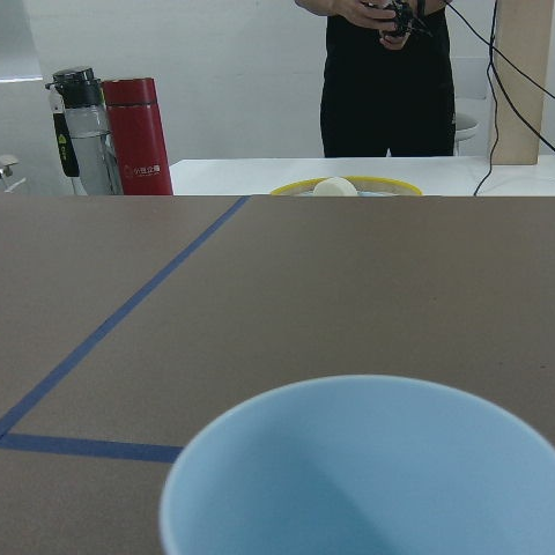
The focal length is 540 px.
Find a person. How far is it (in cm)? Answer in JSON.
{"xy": [383, 69], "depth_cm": 146.9}
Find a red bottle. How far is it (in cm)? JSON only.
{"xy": [135, 138], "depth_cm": 68.0}
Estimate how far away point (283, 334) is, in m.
0.328
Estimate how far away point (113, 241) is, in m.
0.497
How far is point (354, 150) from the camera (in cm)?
158.4
